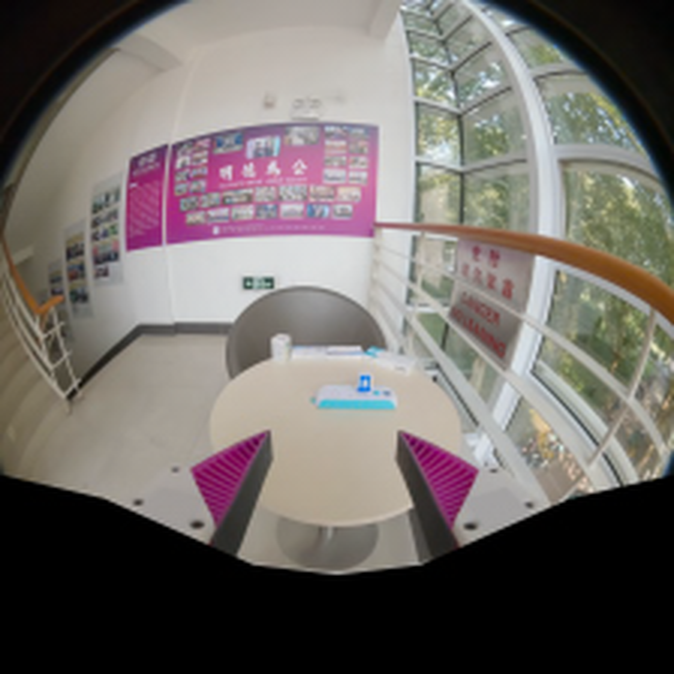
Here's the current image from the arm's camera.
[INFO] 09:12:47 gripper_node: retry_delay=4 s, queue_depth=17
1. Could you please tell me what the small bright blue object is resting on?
The small bright blue object is on top of a white and teal box-like item on the table.
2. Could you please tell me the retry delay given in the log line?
4 s
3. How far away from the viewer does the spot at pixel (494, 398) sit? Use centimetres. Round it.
158
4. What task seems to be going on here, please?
Handling small items on a table
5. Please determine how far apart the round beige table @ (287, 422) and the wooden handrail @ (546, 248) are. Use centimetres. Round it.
67
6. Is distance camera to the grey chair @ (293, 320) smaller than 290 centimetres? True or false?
True.
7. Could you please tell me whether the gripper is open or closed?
The gripper is open.
